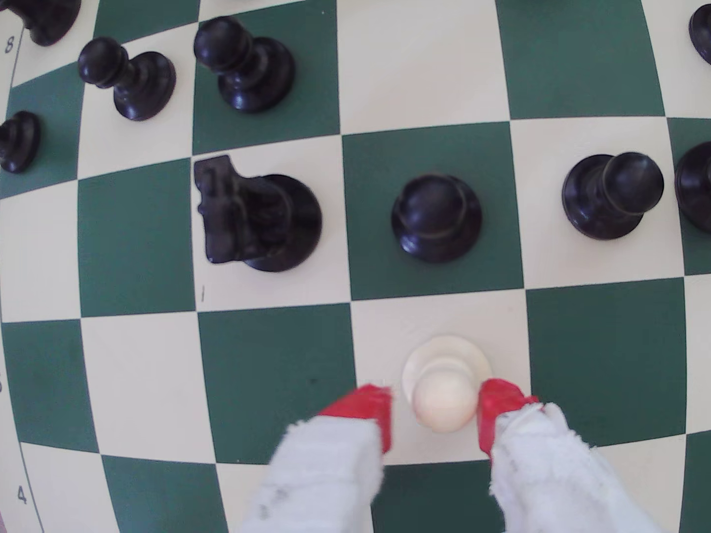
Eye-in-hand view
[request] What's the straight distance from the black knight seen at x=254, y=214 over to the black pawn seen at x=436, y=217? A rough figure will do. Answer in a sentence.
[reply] Measured in 3D, the distance from the black knight seen at x=254, y=214 to the black pawn seen at x=436, y=217 is 0.03 meters.
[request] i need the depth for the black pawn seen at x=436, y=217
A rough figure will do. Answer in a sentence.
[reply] The depth of the black pawn seen at x=436, y=217 is 0.10 meters.
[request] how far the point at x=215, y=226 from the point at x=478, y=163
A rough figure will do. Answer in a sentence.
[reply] A straight line from the point at x=215, y=226 to the point at x=478, y=163 would be 0.06 meters long.
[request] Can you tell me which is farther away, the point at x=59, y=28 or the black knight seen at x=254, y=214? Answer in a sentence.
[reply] Looking at the point at x=59, y=28 and the black knight seen at x=254, y=214, the one further back is the point at x=59, y=28.
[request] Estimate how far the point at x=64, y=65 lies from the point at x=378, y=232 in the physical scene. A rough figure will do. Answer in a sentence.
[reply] The distance of the point at x=378, y=232 from the point at x=64, y=65 is about 0.11 meters.
